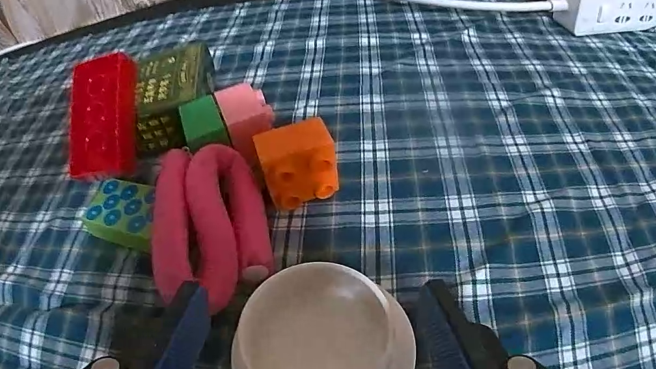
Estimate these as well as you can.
width of the orange brick @ (297, 154) in scene ... 3.1 centimetres
camera-nearest of the green brick @ (120, 213) and the white plug ... the green brick
